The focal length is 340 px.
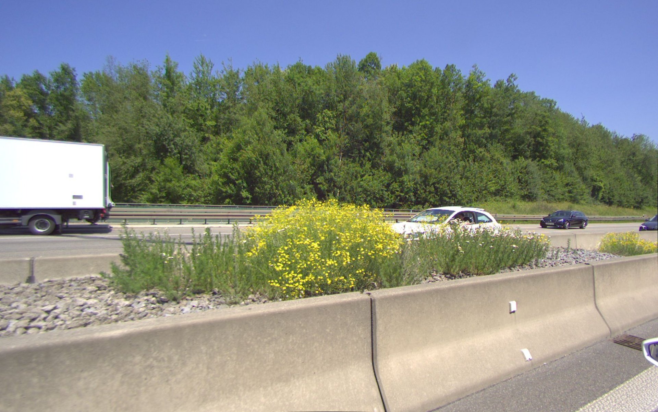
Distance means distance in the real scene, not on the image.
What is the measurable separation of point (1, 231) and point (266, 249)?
14.6 m

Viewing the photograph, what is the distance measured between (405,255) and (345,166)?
125 ft

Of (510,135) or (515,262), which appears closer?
(515,262)

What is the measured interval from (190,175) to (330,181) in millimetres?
15465

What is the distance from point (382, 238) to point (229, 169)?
27779 millimetres

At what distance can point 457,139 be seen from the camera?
44607 mm

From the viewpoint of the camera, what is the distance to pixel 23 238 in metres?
10.9

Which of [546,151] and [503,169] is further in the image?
[546,151]

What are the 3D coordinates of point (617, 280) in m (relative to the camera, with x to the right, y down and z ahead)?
(3.96, 0.96, 4.68)

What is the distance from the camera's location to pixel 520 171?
4936 centimetres

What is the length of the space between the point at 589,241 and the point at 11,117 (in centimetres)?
5957

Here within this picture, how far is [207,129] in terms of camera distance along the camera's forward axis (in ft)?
172

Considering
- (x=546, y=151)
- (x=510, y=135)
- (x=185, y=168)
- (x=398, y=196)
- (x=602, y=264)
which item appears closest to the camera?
(x=602, y=264)

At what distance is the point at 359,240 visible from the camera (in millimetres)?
3151

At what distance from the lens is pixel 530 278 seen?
3589mm

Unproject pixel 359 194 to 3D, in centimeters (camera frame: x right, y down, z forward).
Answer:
(316, -151, 3852)

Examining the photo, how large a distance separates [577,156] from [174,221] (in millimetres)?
73965

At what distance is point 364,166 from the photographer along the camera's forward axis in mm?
40132

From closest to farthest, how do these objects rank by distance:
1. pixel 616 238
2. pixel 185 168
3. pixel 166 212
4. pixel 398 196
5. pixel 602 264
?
1. pixel 602 264
2. pixel 616 238
3. pixel 166 212
4. pixel 185 168
5. pixel 398 196

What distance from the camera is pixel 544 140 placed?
56932 millimetres

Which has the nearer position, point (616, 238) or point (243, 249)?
point (243, 249)

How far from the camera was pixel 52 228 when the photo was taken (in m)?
14.6

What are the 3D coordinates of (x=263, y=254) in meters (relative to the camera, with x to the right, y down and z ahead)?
(-0.68, 0.43, 3.35)
